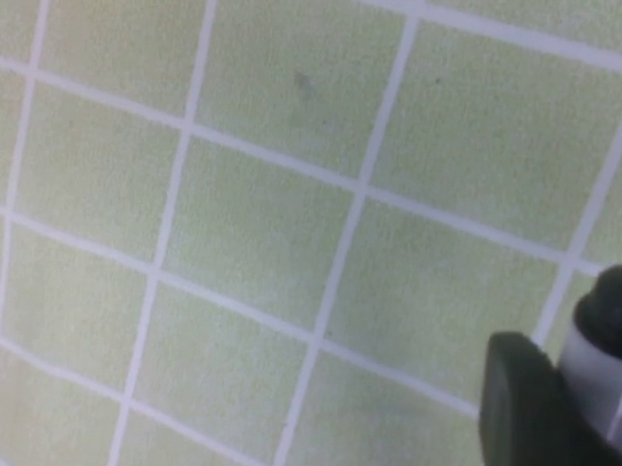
depth of the spot at pixel 96,441
Answer:
211 mm
Need depth of the spot at pixel 466,413 from the camera.
Answer:
166 mm
Do you think the spot at pixel 124,407 or the spot at pixel 374,271 is closer to the camera?
Answer:
the spot at pixel 374,271
How far does the camera sit from the spot at pixel 547,222?
Answer:
153 mm
Please report the distance between the lens and the spot at pixel 212,216.
Answer:
184 mm
How far does the camera sit from the spot at pixel 359,386?
Answer:
176 mm
